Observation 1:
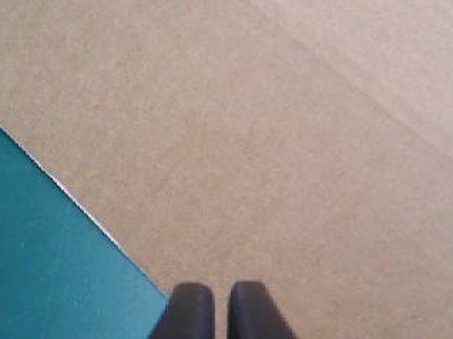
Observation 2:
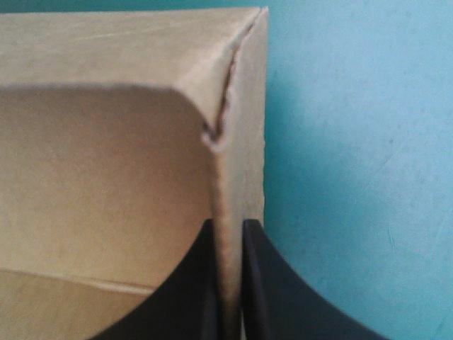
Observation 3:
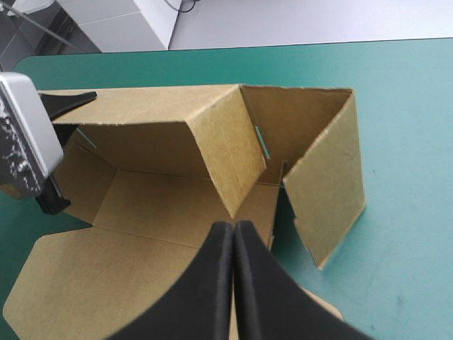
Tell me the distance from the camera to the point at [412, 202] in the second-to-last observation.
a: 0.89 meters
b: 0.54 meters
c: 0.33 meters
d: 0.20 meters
d: 0.20 meters
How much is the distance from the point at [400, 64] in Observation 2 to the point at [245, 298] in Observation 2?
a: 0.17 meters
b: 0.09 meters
a: 0.17 meters
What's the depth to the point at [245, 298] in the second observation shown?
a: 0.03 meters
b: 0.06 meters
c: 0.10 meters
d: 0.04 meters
c: 0.10 meters
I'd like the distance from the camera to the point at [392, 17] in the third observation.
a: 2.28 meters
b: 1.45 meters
b: 1.45 meters
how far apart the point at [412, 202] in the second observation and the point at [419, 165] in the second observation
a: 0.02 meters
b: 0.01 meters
a: 0.02 meters
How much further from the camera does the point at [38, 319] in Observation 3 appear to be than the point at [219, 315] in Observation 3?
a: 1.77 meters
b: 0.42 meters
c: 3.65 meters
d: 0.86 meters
b: 0.42 meters
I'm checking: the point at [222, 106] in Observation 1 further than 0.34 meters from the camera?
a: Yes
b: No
b: No
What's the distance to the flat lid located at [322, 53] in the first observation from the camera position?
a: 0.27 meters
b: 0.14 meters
a: 0.27 meters
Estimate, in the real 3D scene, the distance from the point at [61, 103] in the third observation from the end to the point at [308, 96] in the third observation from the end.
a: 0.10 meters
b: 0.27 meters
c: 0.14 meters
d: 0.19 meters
a: 0.10 meters
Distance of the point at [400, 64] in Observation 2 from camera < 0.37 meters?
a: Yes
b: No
a: Yes
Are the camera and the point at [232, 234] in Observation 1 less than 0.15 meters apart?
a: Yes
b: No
b: No
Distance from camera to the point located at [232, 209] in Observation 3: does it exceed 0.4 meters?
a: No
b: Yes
a: No
